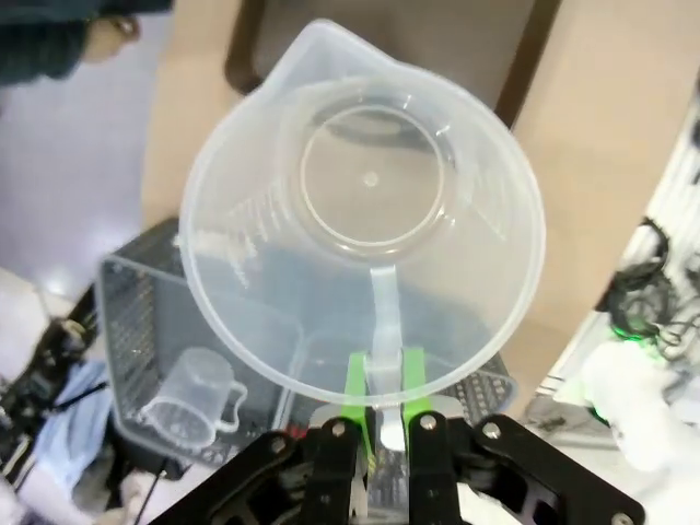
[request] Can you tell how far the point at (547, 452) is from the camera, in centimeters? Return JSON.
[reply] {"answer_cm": 8.5}
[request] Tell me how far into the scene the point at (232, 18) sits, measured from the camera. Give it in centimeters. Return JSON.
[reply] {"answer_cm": 33.7}
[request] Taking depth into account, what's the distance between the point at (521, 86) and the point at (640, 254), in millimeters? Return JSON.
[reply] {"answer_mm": 439}
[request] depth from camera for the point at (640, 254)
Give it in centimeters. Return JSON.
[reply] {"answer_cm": 56.5}
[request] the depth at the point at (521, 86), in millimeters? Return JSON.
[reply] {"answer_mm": 330}
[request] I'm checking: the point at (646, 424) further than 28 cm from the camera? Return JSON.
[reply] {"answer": true}
